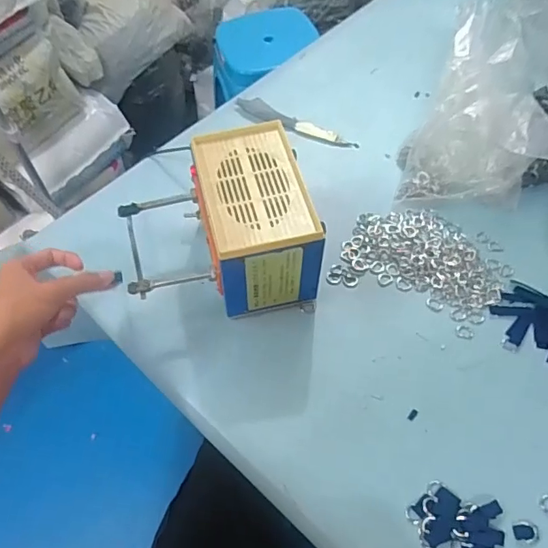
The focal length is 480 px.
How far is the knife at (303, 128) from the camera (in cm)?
73.3
